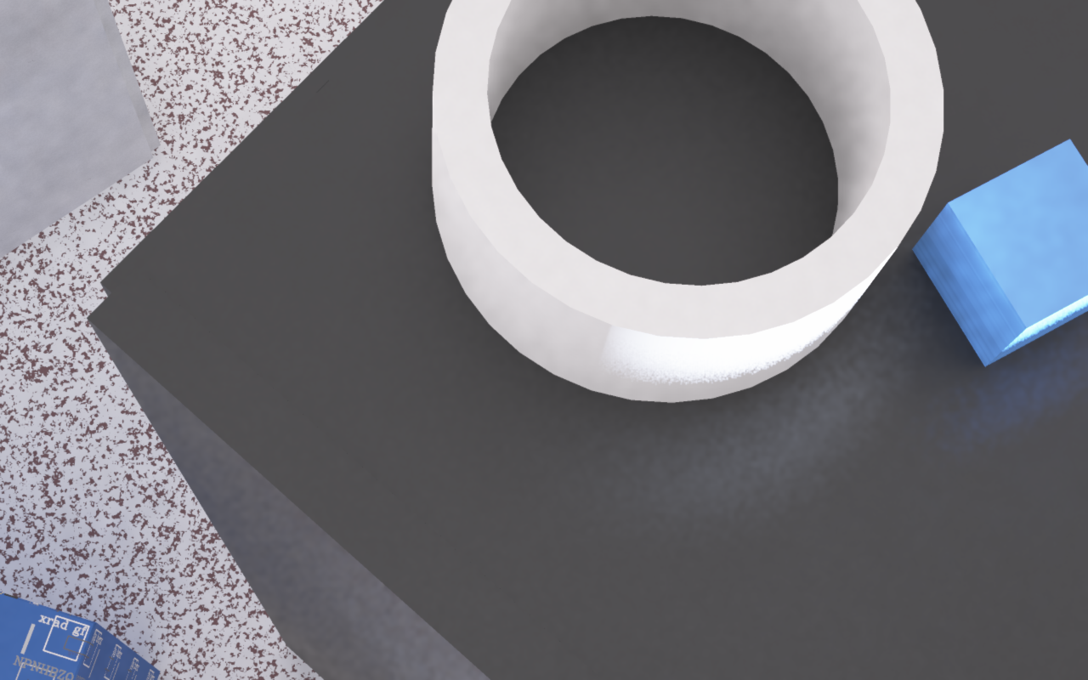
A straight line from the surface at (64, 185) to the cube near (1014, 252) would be 68 cm long.
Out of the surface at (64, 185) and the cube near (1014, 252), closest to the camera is the cube near (1014, 252).
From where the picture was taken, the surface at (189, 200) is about 40 cm away.
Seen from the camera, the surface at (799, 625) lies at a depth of 38 cm.
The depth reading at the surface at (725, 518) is 39 cm.
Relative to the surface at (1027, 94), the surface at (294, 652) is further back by 52 cm.
